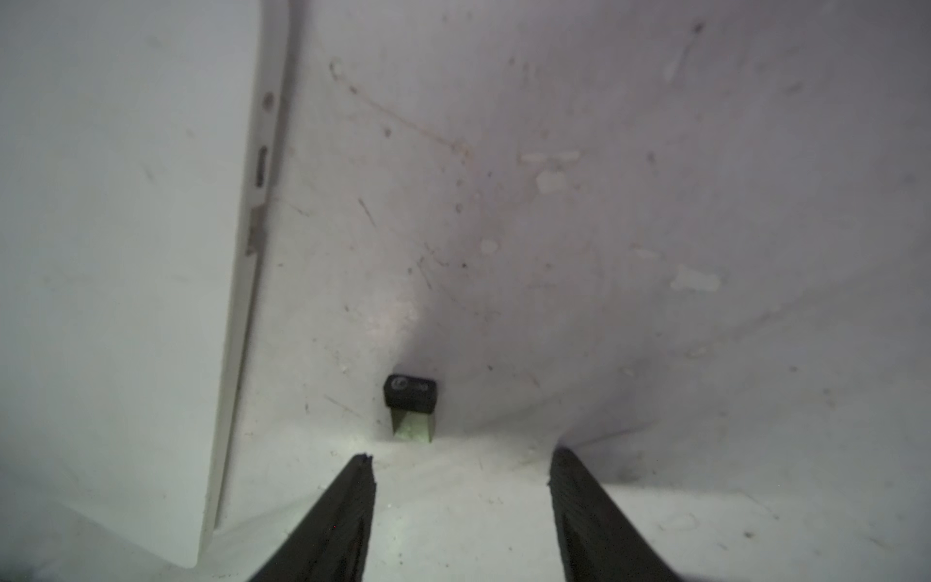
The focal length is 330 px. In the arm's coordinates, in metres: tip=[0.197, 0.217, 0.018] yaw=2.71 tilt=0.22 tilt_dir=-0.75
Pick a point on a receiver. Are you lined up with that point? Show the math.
Receiver: pixel (410, 405)
Spot straight below the gripper: (465, 452)
Error right in the picture ≈ -0.015 m
Error up in the picture ≈ 0.020 m
Picture right, in the arm's axes = (cos(yaw), sin(yaw)) = (cos(2.71), sin(2.71)) = (-0.908, 0.418)
Picture up, in the arm's axes = (-sin(yaw), cos(yaw)) = (-0.418, -0.908)
Move = error right * picture right + error up * picture up = -0.015 * (-0.908, 0.418) + 0.020 * (-0.418, -0.908) = (0.005, -0.024) m
Goal = tip + move = (0.197, 0.217) + (0.005, -0.024) = (0.202, 0.193) m
Length of the move = sqrt(0.005^2 + (-0.024)^2) = 0.025 m
Lined up (within 0.02 m)? 0.025 >= 0.02, so no
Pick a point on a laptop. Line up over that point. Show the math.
Laptop: pixel (126, 251)
Spot straight below the gripper: (465, 452)
Error right in the picture ≈ -0.079 m
Error up in the picture ≈ 0.061 m
Picture right, in the arm's axes = (cos(yaw), sin(yaw)) = (cos(2.71), sin(2.71)) = (-0.908, 0.418)
Picture up, in the arm's axes = (-sin(yaw), cos(yaw)) = (-0.418, -0.908)
Move = error right * picture right + error up * picture up = -0.079 * (-0.908, 0.418) + 0.061 * (-0.418, -0.908) = (0.046, -0.088) m
Goal = tip + move = (0.197, 0.217) + (0.046, -0.088) = (0.243, 0.129) m
Length of the move = sqrt(0.046^2 + (-0.088)^2) = 0.099 m
Lined up already (within 0.02 m)? 0.099 >= 0.02, so no
